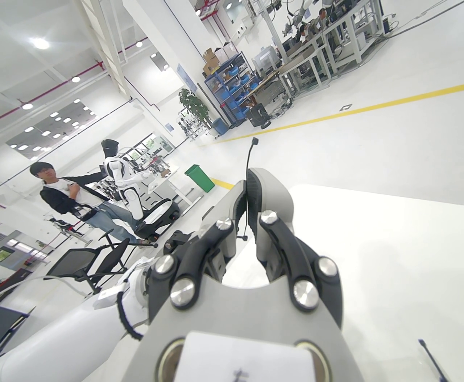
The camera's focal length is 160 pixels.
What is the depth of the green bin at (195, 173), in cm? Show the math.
Actual size ≈ 48.7 cm
Opposite edges: (190, 167), (211, 189)
Size in the image = √((211 − 190)² + (189 − 167)²) = 30 px
Distance = focal length × actual size / size in the image = 160 × 48.7 / 30 = 259.7 cm
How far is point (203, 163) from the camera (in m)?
4.27
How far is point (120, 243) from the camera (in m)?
2.27
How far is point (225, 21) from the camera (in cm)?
580.3
